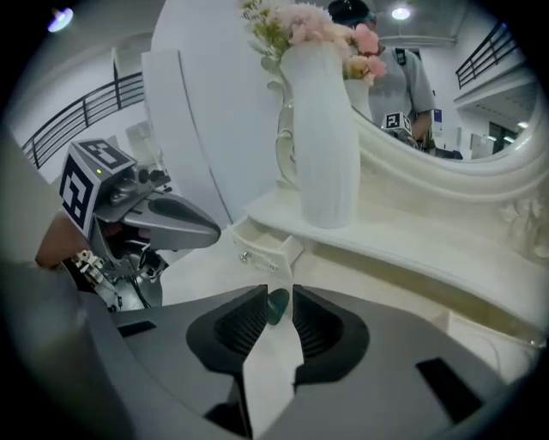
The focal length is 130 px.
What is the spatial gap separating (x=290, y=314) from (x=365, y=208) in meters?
0.22

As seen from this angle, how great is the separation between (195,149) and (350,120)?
41.72 inches

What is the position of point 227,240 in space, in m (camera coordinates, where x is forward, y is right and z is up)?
(0.373, -0.148, -0.056)

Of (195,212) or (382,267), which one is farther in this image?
(382,267)

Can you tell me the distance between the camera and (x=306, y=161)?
162 mm

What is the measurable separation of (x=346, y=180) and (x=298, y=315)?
0.16 m

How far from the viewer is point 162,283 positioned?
0.915 feet

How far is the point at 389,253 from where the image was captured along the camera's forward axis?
127 mm

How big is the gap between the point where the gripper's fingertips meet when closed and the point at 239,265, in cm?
20.4

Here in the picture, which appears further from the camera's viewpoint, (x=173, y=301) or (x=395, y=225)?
(x=173, y=301)

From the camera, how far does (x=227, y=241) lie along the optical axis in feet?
1.21

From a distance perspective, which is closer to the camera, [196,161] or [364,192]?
[364,192]

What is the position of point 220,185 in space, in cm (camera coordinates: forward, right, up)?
(90.1, -42.3, 26.8)

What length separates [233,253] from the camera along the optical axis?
321 mm

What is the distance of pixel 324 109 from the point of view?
0.379 feet

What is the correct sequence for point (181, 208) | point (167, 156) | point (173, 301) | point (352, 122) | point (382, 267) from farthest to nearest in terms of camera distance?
point (167, 156)
point (173, 301)
point (382, 267)
point (181, 208)
point (352, 122)

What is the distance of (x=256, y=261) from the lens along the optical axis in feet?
0.80

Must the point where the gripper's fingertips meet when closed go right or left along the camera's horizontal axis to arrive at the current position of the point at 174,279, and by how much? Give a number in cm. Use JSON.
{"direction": "left", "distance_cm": 27.2}

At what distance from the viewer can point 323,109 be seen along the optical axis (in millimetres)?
116

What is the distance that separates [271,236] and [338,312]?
0.27 meters

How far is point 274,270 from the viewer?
0.22 metres

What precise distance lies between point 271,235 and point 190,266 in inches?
9.60

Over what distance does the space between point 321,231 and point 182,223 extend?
17.9 centimetres

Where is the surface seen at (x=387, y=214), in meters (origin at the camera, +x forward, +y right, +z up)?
(0.181, 0.185, 0.012)

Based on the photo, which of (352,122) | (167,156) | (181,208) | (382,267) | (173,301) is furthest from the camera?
(167,156)

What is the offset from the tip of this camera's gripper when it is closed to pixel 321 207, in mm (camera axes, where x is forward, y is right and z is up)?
(69, 68, 72)

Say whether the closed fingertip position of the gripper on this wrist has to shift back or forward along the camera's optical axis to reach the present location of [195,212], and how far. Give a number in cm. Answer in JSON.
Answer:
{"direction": "forward", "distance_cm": 4.6}
